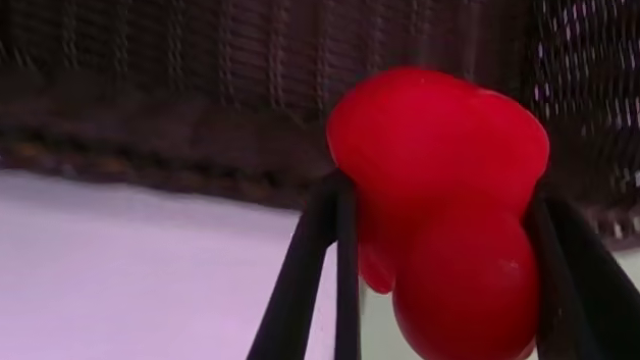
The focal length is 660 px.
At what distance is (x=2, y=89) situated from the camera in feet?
0.74

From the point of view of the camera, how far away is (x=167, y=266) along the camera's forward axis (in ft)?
0.95

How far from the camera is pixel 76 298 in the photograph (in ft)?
0.94

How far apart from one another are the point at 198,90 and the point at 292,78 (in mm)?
42

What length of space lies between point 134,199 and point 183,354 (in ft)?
0.23

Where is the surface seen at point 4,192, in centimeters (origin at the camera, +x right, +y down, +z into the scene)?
(-13.0, 0.6, 28.8)

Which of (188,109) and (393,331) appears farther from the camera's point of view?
(393,331)

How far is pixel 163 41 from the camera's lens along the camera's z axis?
29.7 centimetres

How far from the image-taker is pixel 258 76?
0.30 m

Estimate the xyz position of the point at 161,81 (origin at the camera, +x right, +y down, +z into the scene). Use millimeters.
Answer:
(-67, -42, 295)

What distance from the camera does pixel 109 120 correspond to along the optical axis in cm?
21.3

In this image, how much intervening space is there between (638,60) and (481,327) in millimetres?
189

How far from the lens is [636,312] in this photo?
0.08m

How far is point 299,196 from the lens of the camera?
0.20m

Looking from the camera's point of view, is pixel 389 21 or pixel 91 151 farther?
pixel 389 21

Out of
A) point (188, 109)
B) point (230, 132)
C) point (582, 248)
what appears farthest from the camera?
point (188, 109)

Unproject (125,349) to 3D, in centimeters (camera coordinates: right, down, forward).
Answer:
(-8.1, 7.2, 28.5)

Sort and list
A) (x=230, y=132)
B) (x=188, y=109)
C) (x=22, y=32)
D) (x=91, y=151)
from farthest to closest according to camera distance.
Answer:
(x=22, y=32) → (x=188, y=109) → (x=230, y=132) → (x=91, y=151)

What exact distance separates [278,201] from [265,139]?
0.135 feet

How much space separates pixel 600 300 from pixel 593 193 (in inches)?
6.08

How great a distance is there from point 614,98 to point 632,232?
6.4 centimetres

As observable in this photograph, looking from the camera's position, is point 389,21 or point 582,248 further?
point 389,21

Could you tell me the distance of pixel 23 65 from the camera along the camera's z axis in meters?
0.28
